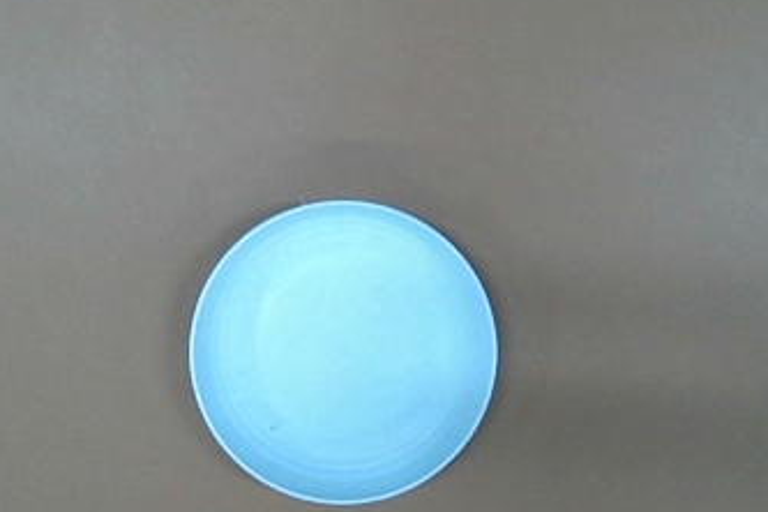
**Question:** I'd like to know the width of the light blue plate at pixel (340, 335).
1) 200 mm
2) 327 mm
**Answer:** 1

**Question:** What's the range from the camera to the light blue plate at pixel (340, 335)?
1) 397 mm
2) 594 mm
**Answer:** 2

